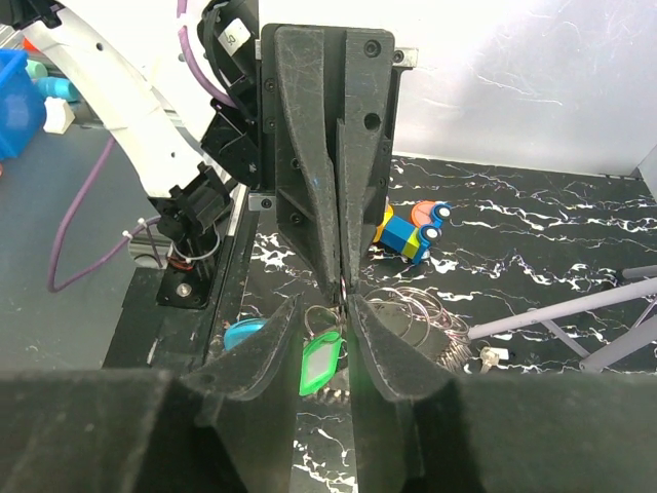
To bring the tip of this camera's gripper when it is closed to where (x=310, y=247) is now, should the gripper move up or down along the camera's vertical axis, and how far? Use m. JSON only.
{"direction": "up", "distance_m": 0.022}

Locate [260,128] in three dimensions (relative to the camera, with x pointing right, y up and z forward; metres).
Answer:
(-0.035, 0.063, 0.207)

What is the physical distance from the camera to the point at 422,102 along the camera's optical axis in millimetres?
711

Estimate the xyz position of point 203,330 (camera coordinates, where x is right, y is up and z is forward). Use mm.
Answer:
(-166, -105, 532)

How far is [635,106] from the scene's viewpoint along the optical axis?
0.689 metres

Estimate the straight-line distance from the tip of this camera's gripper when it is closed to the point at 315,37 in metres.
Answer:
0.116

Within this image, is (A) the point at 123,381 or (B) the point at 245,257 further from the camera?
(B) the point at 245,257

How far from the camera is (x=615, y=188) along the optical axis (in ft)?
2.427

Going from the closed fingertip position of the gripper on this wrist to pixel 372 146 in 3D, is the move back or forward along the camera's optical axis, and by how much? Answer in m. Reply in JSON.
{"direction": "forward", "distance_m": 0.027}

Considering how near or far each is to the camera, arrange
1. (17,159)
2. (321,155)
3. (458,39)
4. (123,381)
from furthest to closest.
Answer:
(17,159) > (458,39) > (321,155) > (123,381)

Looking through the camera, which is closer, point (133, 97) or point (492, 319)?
point (133, 97)

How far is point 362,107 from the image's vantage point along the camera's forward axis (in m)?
0.179

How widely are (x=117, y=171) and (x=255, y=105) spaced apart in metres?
0.483

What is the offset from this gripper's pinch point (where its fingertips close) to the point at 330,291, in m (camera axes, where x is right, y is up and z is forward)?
(0.002, 0.004, 0.008)

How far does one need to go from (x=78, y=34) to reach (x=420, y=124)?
559 mm

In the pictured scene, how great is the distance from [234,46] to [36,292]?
480 mm

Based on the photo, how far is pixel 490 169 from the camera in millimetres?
744

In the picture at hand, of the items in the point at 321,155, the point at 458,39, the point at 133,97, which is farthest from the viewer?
the point at 458,39

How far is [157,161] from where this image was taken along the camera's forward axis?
17.47 inches

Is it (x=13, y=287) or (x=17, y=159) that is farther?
(x=17, y=159)

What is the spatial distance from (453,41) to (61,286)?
67.8 cm

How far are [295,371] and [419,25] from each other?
637 mm

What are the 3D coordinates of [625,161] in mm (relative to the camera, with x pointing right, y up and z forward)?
(586, 175, 785)

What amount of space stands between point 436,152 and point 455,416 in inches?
31.20

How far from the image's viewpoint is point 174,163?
17.89 inches

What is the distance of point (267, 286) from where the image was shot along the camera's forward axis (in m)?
0.571

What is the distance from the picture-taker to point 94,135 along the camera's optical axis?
28.59 inches
